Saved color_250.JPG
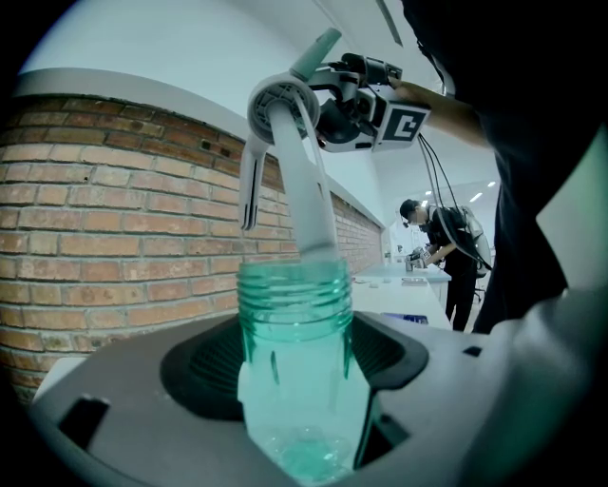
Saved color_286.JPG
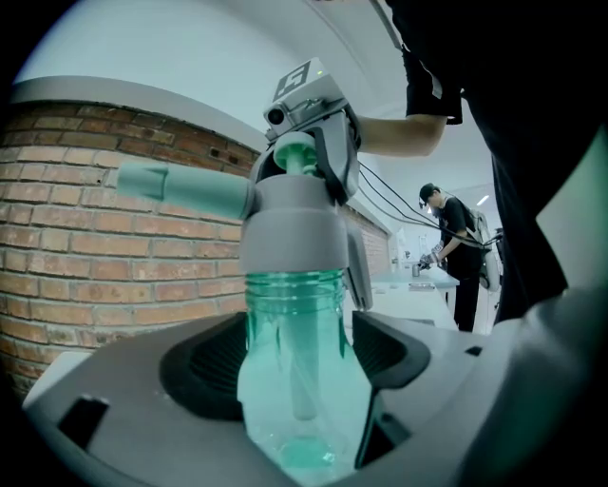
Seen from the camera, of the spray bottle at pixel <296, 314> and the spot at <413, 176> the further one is the spot at <413, 176>.
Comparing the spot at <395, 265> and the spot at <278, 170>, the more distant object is the spot at <395, 265>.
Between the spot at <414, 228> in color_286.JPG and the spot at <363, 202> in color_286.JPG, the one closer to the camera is the spot at <363, 202> in color_286.JPG.
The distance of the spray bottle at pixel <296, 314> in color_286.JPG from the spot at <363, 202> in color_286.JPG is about 51.2 inches.
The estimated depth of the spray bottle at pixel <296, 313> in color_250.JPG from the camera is 2.4 inches.
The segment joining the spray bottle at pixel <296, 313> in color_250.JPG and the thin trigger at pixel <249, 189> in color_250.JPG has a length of 6.2 inches.
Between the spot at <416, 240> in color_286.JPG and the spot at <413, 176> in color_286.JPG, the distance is 53.8 inches.
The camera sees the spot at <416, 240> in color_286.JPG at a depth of 99.2 inches.
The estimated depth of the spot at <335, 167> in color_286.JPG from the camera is 3.0 inches.
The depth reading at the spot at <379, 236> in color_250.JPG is 105.1 inches.
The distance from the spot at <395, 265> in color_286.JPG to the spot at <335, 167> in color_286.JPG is 122.7 inches.
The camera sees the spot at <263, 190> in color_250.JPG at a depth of 22.8 inches.
